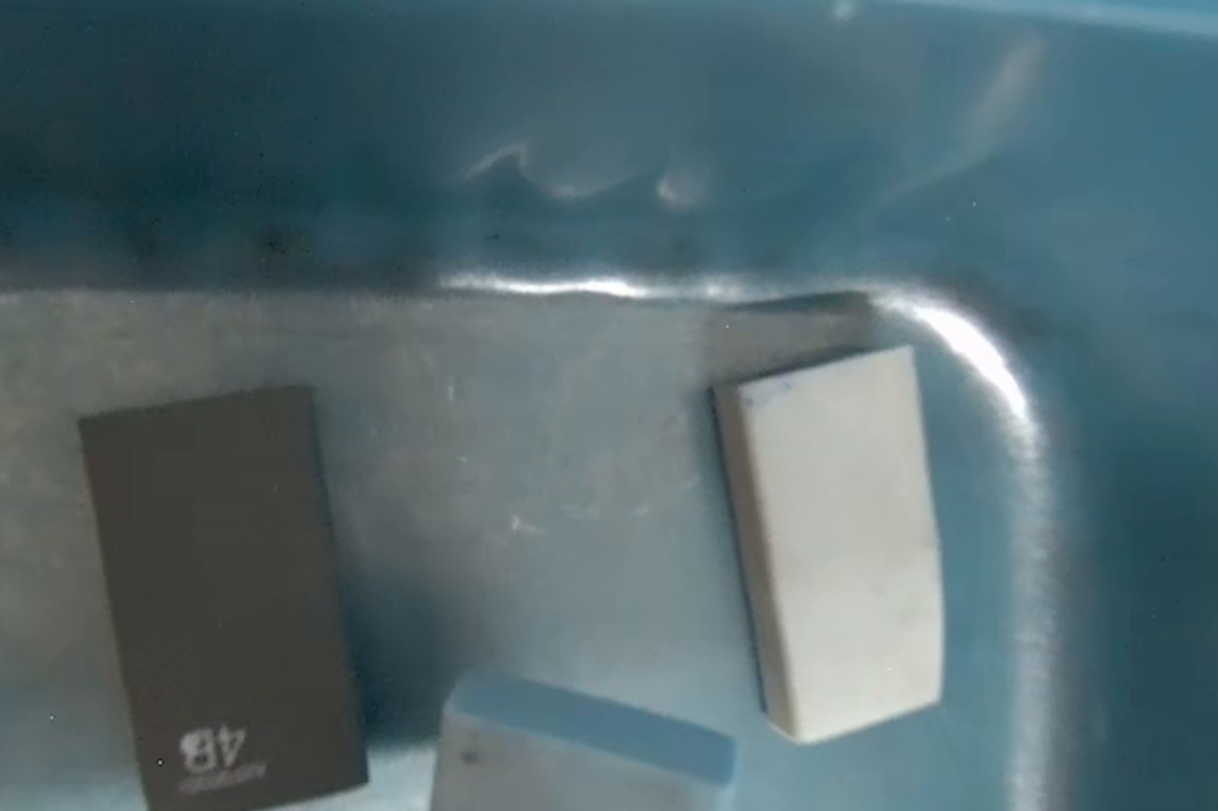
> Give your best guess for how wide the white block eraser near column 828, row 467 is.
1.0 in.
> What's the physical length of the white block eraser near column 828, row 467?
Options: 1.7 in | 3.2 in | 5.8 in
1.7 in
